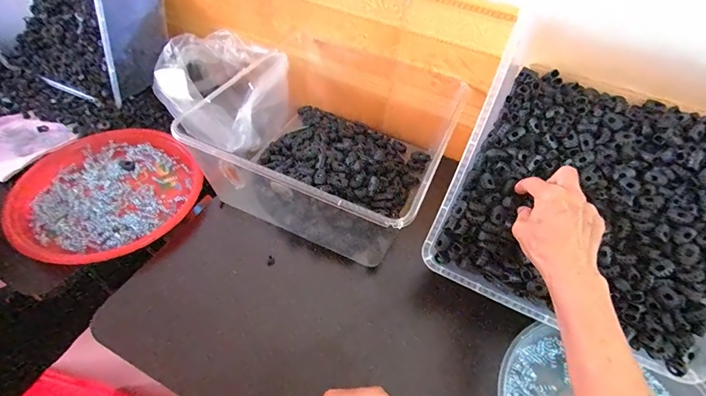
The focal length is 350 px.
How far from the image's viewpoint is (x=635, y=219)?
0.387m

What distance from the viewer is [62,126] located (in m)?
0.596

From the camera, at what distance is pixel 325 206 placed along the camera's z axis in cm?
46.8

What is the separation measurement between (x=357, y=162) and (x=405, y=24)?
21.1 centimetres

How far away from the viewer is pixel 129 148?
56.1 centimetres

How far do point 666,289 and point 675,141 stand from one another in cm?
16.8

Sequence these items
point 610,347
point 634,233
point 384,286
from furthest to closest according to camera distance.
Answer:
point 384,286 → point 634,233 → point 610,347

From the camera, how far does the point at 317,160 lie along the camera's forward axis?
1.674 feet

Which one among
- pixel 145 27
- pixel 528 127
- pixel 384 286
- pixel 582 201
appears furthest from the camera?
pixel 145 27

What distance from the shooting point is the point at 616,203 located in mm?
402

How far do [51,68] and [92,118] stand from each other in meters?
0.187

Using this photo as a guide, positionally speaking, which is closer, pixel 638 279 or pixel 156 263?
pixel 638 279

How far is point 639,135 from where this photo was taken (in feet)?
1.360

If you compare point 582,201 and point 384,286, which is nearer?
point 582,201

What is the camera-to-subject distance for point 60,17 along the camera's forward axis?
655 mm

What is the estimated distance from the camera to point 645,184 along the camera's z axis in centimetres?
39.5

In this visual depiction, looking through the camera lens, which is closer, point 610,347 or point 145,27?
point 610,347

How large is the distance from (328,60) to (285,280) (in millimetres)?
374

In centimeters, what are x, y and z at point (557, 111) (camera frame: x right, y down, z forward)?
(26.0, -10.9, 44.9)

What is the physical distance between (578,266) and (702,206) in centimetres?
20.1

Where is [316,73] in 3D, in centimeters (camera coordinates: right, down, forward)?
(-6.4, -22.2, 63.1)

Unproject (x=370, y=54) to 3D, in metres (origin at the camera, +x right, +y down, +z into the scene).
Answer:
(0.029, -0.233, 0.571)

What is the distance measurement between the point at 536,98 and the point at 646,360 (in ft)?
1.013
